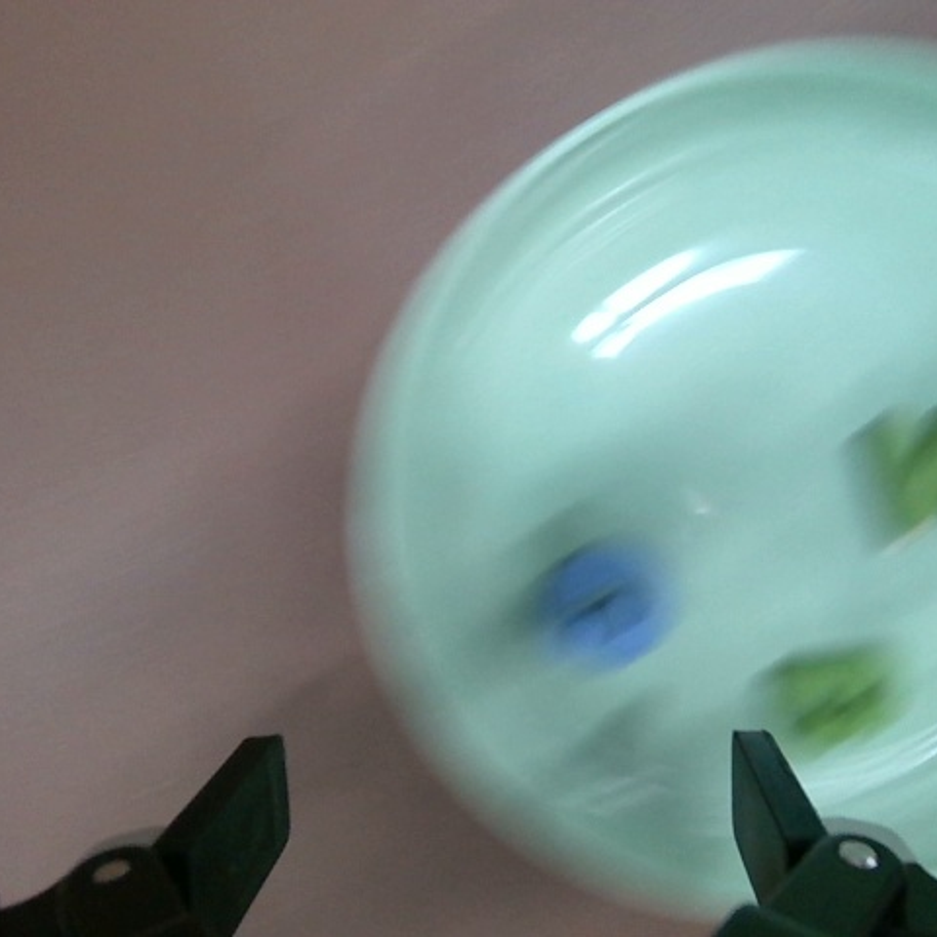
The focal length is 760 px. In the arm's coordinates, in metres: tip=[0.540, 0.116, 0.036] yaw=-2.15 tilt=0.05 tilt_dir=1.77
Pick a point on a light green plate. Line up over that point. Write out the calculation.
Light green plate: at (795, 244)
Where the gripper would land: (519, 690)
Offset right in the picture ≈ 0.069 m
Offset up in the picture ≈ 0.110 m
Picture right, in the arm's axes = (cos(yaw), sin(yaw)) = (cos(-2.15), sin(-2.15)) = (-0.547, -0.837)
Picture up, in the arm's axes = (-sin(yaw), cos(yaw)) = (0.837, -0.547)
Move = offset right · picture right + offset up · picture up = 0.069 · (-0.547, -0.837) + 0.110 · (0.837, -0.547) = (0.054, -0.118) m
New position = tip + move = (0.540, 0.116) + (0.054, -0.118) = (0.594, -0.002) m
Length of the move = √(0.054² + (-0.118)²) = 0.130 m
Already lined up (within 0.02 m)? 0.130 ≥ 0.02, so no
